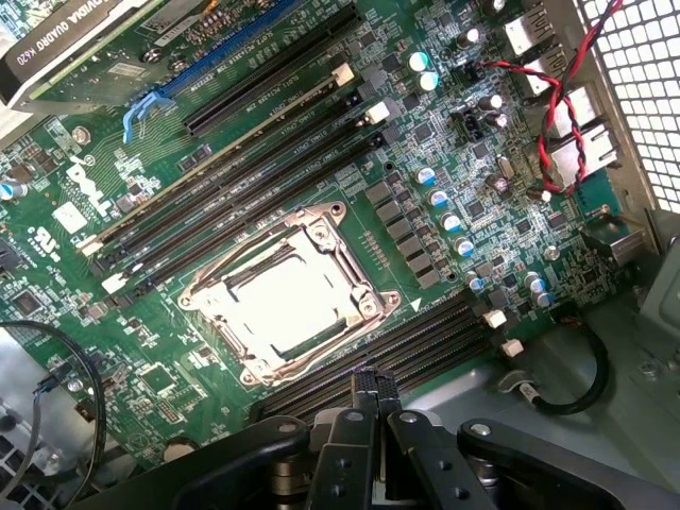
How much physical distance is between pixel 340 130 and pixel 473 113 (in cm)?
5.9

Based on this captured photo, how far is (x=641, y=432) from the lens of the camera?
159 mm

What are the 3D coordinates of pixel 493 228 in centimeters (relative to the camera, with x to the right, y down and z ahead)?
(7.7, -1.5, 20.9)

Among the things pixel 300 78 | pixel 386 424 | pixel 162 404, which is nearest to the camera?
pixel 386 424

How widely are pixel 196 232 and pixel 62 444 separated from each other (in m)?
0.187

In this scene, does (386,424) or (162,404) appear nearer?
(386,424)

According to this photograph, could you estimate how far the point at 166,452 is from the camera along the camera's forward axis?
0.249 m

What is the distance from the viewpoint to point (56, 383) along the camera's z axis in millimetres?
223

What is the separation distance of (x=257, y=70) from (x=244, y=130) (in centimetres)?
2.8

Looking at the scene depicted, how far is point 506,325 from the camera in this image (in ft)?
0.711

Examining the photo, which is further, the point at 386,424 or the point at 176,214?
the point at 176,214

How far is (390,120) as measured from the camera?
0.185m

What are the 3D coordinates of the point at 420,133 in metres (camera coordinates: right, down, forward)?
(0.037, -0.058, 0.192)

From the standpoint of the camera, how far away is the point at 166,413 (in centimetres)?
24.6

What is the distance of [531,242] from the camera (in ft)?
0.692

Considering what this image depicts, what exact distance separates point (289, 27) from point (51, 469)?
303 mm

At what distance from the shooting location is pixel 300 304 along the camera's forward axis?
0.700ft
